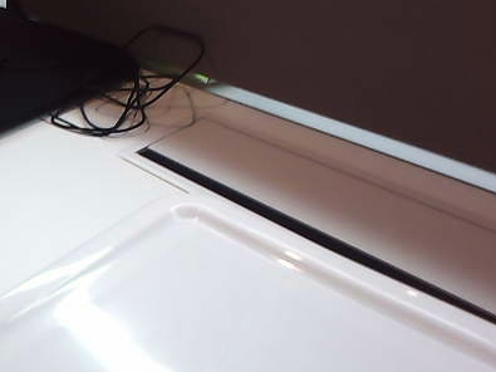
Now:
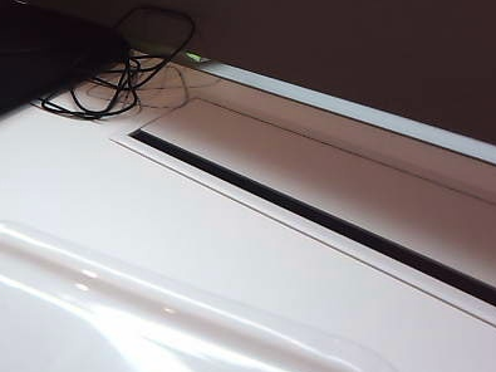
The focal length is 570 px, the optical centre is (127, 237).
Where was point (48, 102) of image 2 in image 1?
[57, 117]
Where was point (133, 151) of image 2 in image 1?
[141, 169]
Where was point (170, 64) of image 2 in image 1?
[178, 84]
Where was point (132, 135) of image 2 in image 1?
[140, 152]
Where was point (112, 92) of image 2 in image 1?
[121, 110]
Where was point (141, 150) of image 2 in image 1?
[148, 168]
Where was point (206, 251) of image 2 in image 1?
[211, 270]
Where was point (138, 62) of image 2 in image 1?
[147, 81]
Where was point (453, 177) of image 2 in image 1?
[458, 205]
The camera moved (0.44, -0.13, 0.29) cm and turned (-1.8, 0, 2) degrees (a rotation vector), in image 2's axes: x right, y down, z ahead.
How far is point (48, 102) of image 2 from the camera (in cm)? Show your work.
Match in image 1: (57, 117)
Lens distortion: small
Without the rotation = (57, 117) rotated by (1.8, 0, -2) degrees = (52, 101)
Parallax in x = 52 - 48 = 4 px, too small to triangulate
Estimated depth ≈ 58.8 cm
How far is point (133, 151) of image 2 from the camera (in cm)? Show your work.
Match in image 1: (141, 169)
Lens distortion: small
Without the rotation = (141, 169) rotated by (1.8, 0, -2) degrees = (138, 150)
Parallax in x = 138 - 133 = 5 px, too small to triangulate
Estimated depth ≈ 50.0 cm
